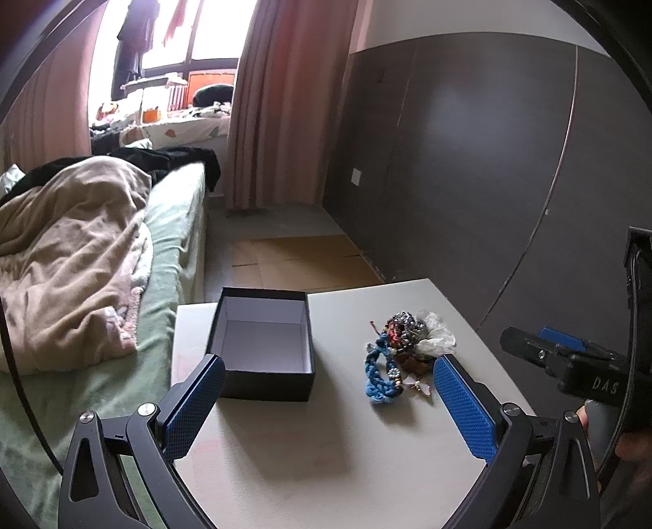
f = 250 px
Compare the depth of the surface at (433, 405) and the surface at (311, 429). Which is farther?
The surface at (433, 405)
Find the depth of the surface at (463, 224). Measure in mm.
731 mm
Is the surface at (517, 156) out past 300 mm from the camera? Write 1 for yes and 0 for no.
1
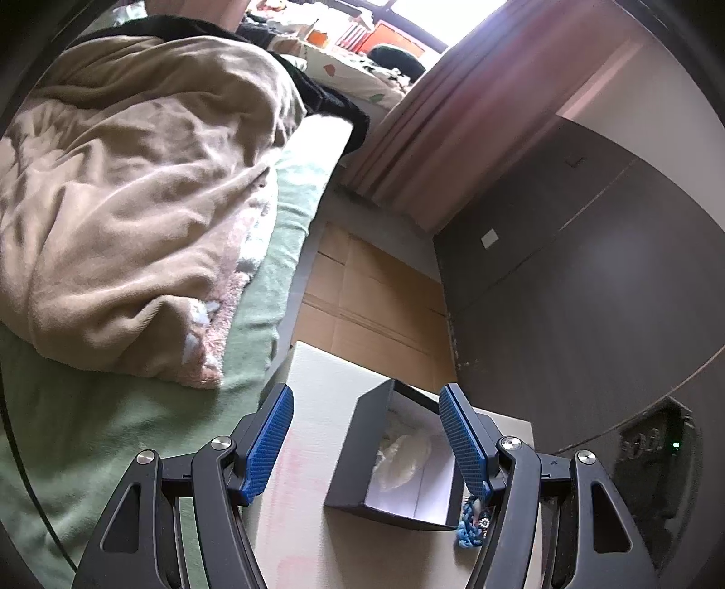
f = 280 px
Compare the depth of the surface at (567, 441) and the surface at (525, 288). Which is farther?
The surface at (525, 288)
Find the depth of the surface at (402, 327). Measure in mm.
1090 mm
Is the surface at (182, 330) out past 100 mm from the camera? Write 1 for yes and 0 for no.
1
